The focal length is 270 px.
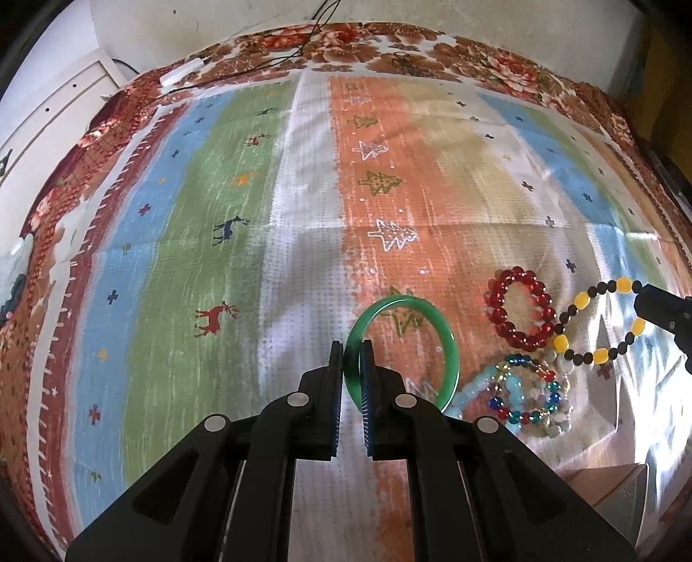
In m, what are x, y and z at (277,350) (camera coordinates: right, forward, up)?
(-0.049, 0.167, -0.043)

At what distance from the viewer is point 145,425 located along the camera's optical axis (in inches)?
5.18

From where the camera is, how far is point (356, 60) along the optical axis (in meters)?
0.47

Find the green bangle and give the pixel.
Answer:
(448, 346)

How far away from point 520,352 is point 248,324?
20.6 centimetres

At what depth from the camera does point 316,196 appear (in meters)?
0.24

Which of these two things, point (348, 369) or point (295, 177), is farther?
point (295, 177)

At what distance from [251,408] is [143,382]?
9.6 cm

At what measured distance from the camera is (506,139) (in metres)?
0.32

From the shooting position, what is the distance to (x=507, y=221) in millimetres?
231

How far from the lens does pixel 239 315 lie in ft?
0.58

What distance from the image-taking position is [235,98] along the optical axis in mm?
372

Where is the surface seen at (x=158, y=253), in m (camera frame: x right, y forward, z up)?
(-0.182, 0.204, 0.030)

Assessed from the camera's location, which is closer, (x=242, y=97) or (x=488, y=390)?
(x=488, y=390)

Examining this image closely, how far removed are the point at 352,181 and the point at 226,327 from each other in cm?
18.0

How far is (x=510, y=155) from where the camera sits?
0.964 ft

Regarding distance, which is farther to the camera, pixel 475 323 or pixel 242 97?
pixel 242 97

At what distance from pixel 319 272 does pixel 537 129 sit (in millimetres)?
531
